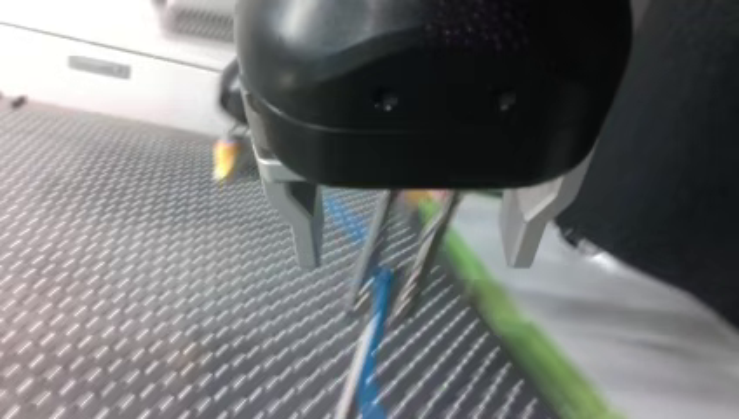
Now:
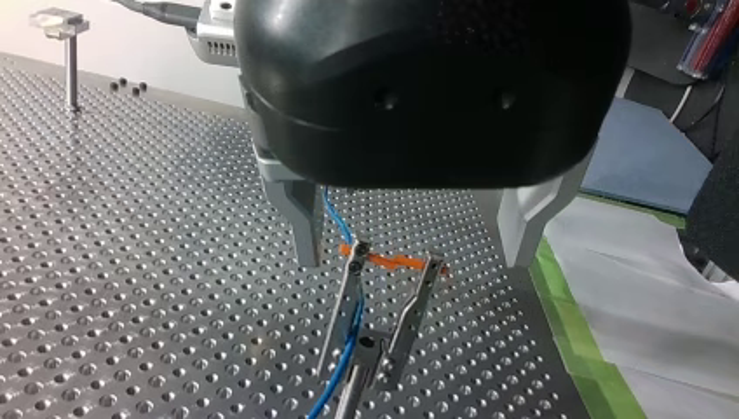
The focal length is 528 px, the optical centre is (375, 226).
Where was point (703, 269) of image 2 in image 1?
[577, 246]
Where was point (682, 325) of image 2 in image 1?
[576, 291]
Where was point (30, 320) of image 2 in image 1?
out of view
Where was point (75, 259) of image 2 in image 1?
out of view
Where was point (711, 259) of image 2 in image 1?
[583, 239]
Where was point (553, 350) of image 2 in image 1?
[484, 317]
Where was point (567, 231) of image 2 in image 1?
[468, 222]
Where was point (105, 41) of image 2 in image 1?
out of view
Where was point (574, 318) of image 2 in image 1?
[493, 291]
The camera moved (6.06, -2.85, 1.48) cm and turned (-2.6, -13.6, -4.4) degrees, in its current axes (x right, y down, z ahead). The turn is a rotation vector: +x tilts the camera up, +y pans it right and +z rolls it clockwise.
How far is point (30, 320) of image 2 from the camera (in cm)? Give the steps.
Same point in image 1: out of view, so can't triangulate
Estimated depth ≈ 33.7 cm
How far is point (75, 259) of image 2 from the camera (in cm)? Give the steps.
Same point in image 1: out of view, so can't triangulate
Estimated depth ≈ 39.9 cm
